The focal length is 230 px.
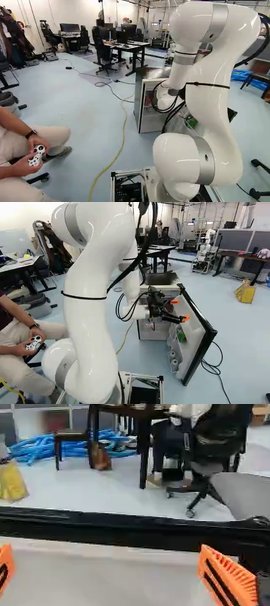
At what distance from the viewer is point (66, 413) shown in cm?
352.7

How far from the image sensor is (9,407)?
3028 mm

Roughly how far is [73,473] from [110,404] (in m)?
0.890

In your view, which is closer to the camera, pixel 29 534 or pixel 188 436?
pixel 29 534

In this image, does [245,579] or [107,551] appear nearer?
[245,579]

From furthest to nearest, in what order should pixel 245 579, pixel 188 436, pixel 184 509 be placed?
pixel 184 509 → pixel 188 436 → pixel 245 579

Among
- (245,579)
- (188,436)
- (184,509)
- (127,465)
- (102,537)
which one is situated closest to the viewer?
(245,579)

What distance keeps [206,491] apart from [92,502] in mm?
995

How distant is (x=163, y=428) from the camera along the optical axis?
2.131 metres

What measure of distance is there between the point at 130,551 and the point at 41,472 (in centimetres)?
274.4

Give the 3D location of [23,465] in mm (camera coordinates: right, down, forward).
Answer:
(-1476, -520, 2935)

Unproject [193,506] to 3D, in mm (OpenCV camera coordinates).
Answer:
(460, 15, 1956)

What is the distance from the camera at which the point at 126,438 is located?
3.681m

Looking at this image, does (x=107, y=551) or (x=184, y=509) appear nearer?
(x=107, y=551)

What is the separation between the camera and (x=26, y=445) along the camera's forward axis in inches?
130.06

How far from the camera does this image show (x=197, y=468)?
197.8 centimetres

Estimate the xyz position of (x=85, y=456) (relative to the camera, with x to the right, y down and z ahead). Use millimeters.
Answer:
(-739, -727, 3387)

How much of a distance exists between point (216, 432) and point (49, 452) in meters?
2.355

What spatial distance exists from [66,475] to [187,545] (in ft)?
8.467

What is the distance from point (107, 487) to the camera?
2408 mm

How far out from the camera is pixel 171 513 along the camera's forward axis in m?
1.975

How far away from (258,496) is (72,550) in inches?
34.91

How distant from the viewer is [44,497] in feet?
6.950
